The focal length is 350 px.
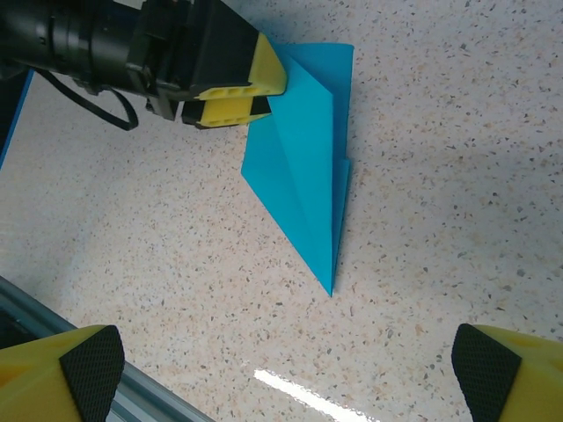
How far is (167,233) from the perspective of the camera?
1.082 feet

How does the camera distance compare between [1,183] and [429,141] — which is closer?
[429,141]

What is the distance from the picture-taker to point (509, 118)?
7.72 inches

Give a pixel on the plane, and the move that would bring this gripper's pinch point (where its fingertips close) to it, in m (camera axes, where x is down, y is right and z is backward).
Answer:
[304,167], offset (-0.068, 0.014, -0.149)

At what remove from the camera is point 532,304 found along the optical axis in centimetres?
17.2

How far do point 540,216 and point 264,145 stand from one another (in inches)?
7.67

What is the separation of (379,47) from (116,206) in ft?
1.023

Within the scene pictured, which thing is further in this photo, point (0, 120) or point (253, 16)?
point (0, 120)

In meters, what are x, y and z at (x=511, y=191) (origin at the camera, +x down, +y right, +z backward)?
(-0.013, 0.126, -0.188)

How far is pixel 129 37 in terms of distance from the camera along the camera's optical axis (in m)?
0.213

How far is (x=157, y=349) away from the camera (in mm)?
303

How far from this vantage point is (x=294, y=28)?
301 millimetres

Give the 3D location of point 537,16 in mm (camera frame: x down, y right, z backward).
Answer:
(-116, 149, -200)

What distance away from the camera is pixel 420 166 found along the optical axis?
217 mm

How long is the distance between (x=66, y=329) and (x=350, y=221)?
347 millimetres

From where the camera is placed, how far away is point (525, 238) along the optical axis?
0.590ft
